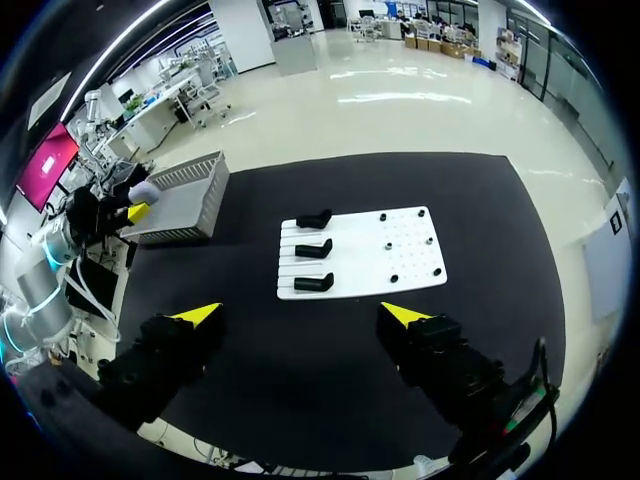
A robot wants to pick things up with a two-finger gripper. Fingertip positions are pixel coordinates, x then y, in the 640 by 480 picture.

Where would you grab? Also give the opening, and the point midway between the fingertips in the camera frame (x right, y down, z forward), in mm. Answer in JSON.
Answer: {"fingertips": [[315, 244], [315, 265]], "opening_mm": 40, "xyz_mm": [13, 37, 371]}

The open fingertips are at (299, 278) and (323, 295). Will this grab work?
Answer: No

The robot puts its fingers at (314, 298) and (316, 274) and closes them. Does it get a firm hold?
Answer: Yes

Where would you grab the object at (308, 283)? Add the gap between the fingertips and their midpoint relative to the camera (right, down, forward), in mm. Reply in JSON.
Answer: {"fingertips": [[315, 275], [316, 298]], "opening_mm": 40, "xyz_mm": [13, 88, 342]}

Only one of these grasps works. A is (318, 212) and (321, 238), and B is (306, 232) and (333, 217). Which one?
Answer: A

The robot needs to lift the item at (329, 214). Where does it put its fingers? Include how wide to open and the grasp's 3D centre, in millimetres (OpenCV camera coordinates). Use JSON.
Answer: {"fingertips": [[292, 229], [337, 217]], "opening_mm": 90, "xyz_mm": [14, -19, 403]}

